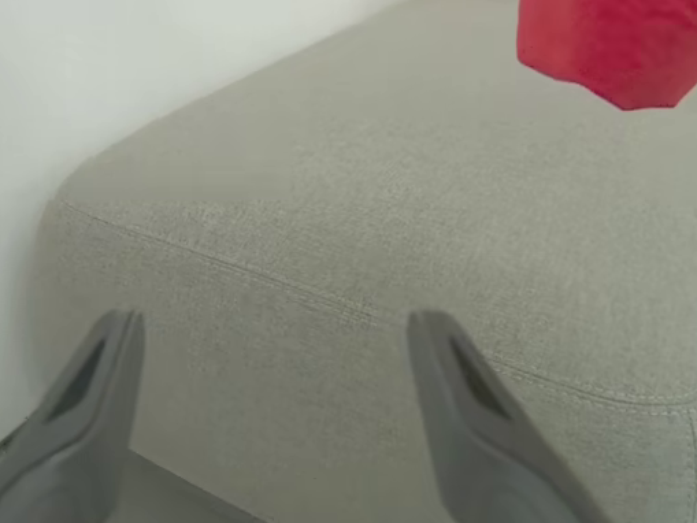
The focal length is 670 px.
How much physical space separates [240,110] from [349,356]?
0.294m

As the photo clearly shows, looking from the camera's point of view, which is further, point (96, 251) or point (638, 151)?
point (638, 151)

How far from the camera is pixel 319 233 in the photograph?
0.455 meters

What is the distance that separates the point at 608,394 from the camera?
1.260ft

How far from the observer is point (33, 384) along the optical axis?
0.656 metres

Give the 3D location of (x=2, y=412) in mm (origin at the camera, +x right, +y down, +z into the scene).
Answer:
(-339, 149, 631)

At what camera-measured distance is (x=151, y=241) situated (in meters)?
0.475

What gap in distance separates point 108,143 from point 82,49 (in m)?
0.099

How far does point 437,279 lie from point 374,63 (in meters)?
0.372

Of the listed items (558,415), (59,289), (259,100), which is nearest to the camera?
(558,415)

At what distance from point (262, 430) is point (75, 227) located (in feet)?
0.694

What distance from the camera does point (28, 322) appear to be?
57.5 centimetres

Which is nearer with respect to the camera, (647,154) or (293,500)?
(293,500)

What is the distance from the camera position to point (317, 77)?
2.227 ft

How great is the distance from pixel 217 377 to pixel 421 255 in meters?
0.167

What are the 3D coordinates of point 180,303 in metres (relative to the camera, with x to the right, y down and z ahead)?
(-0.120, 0.030, 0.469)

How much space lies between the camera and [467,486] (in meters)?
0.083

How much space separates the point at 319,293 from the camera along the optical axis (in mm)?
434

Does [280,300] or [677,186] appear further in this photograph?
[677,186]

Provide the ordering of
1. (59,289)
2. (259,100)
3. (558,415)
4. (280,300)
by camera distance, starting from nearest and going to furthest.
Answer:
(558,415) < (280,300) < (59,289) < (259,100)

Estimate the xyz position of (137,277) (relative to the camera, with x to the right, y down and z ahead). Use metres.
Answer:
(-0.155, 0.012, 0.481)

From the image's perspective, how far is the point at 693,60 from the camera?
10.36 inches

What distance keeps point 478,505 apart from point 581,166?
0.497 meters
